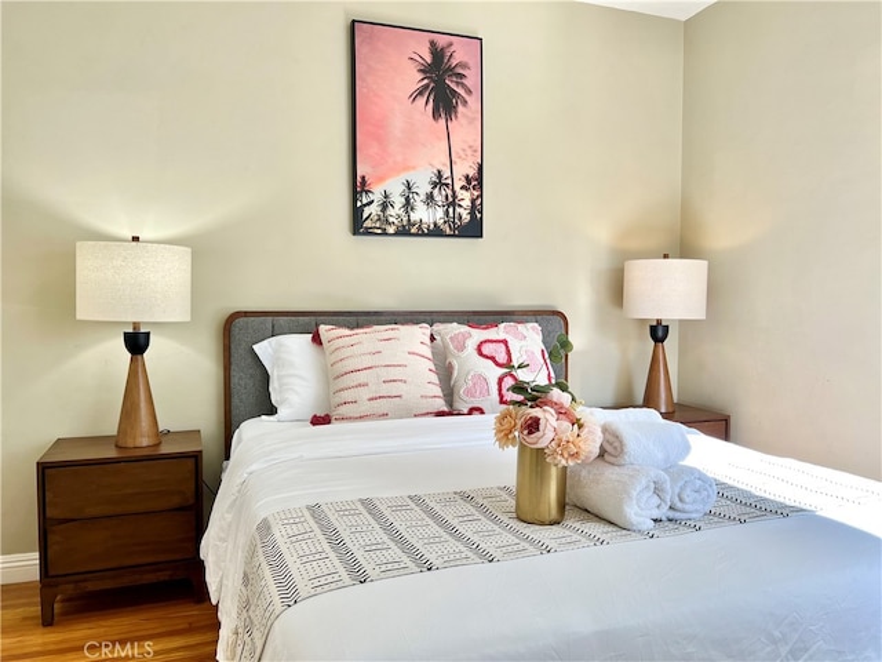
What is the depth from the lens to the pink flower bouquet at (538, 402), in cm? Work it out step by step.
Edges: (562, 334), (562, 466)
Physical span across the view ≈ 29.5 cm
Span in the image = 466 − 334 = 132 px
Focal length ≈ 630 px
Depth = focal length × physical span / span in the image = 630 × 29.5 / 132 = 140.8 cm
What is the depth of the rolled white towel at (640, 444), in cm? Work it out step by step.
Edges: (601, 445), (690, 445)
Physical span across the view ≈ 21.1 cm
Span in the image = 690 − 601 = 89 px
Depth = focal length × physical span / span in the image = 630 × 21.1 / 89 = 149.4 cm
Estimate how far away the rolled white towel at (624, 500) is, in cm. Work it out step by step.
Edges: (566, 484), (670, 504)
Physical span across the view ≈ 23.2 cm
Span in the image = √((670 − 566)² + (504 − 484)²) = 106 px
Depth = focal length × physical span / span in the image = 630 × 23.2 / 106 = 137.9 cm
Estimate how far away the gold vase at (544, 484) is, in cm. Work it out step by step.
Edges: (542, 449), (539, 525)
Physical span across the view ≈ 16.6 cm
Span in the image = √((542 − 539)² + (525 − 449)²) = 76 px
Depth = focal length × physical span / span in the image = 630 × 16.6 / 76 = 137.6 cm
